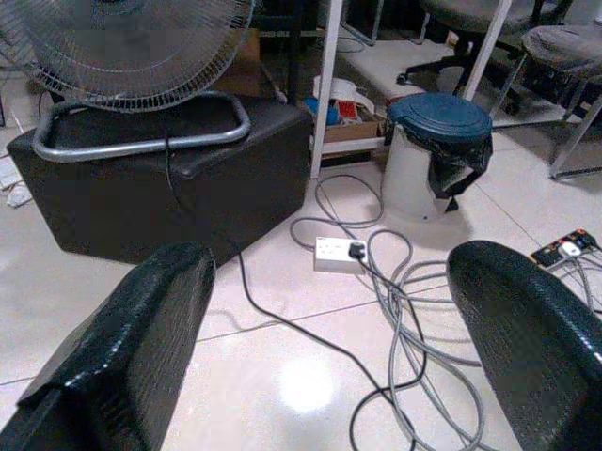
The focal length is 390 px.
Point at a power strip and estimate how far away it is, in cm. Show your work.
Position in the image: (331, 253)
Edges: (314, 253), (367, 257)
Size in the image = √((367 − 314)² + (257 − 253)²) = 53 px
Real size ≈ 13.8 cm
Depth = focal length × real size ÷ size in the image = 390 × 13.8 ÷ 53 = 101.5 cm
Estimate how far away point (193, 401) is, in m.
0.741
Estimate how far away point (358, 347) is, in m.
0.851
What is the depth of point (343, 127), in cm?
122.7
